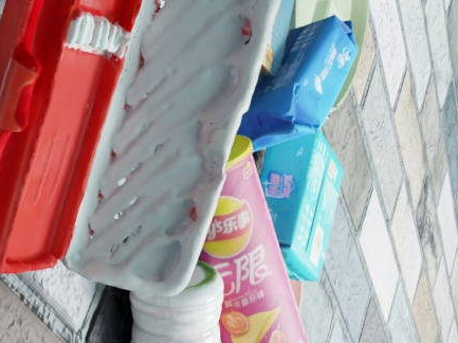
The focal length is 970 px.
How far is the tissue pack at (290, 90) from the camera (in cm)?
80.1
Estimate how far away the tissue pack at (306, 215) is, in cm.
85.4
